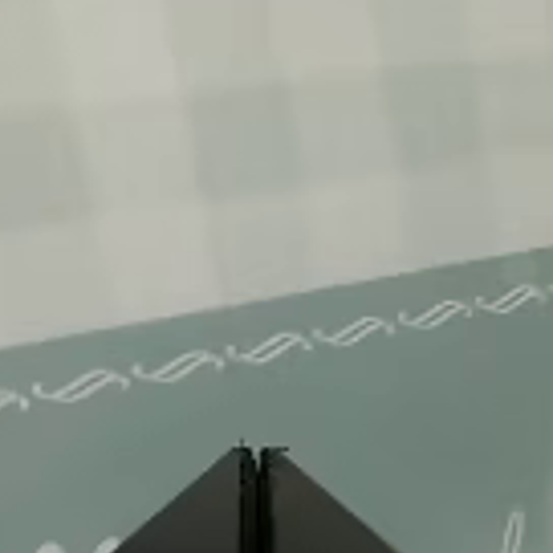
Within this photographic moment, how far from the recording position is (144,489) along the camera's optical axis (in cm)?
34.3

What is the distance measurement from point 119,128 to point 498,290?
0.533ft

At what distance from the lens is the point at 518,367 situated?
1.301 feet

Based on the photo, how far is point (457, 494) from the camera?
0.388 metres

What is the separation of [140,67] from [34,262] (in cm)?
7.6

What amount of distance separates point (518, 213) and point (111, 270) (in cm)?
16.5

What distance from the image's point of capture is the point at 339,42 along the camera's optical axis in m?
0.364

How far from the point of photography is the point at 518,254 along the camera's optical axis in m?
0.395

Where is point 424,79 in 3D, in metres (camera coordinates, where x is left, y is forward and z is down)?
(-0.056, 0.377, -0.075)

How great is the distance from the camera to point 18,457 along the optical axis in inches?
12.87

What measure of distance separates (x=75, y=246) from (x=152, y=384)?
0.181 feet

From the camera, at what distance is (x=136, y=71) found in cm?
33.8

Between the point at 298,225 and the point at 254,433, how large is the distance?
0.078 metres

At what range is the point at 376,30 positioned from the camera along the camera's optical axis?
36.9 cm

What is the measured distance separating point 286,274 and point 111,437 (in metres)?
0.086

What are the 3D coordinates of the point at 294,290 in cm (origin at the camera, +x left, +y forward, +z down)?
(-0.7, 36.1, 0.5)

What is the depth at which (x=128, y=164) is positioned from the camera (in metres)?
0.338

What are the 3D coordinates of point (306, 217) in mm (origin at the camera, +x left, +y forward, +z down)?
(-11, 362, -22)
